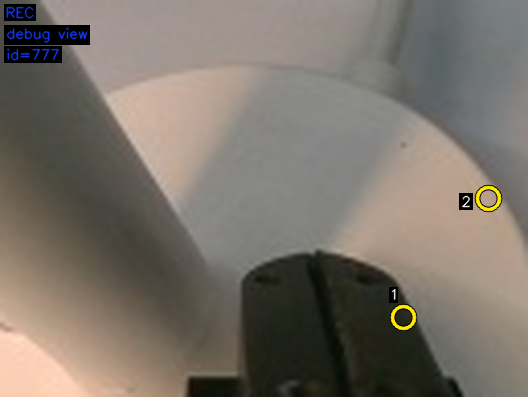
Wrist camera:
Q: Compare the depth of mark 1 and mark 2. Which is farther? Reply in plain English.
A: Mark 2 sits farther back.
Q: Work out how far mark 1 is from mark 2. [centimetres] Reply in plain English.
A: Around 4.2 cm, point to point.
